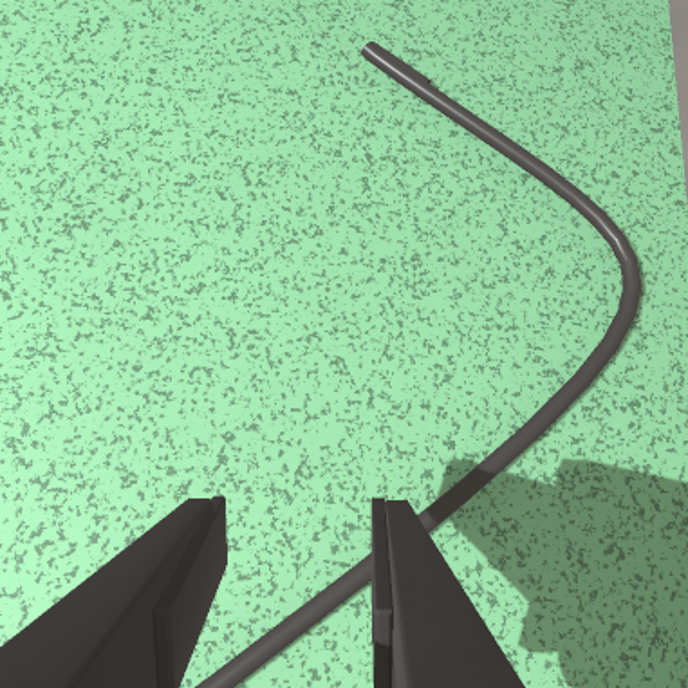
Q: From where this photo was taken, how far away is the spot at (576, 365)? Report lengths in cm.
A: 19.4 centimetres
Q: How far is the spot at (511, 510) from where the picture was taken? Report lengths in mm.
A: 178 millimetres
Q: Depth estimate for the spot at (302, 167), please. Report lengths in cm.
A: 20.6 centimetres
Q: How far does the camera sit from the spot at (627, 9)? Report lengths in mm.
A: 245 millimetres
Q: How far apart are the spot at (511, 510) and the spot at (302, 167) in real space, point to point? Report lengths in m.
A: 0.129 metres
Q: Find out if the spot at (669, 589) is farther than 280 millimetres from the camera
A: no
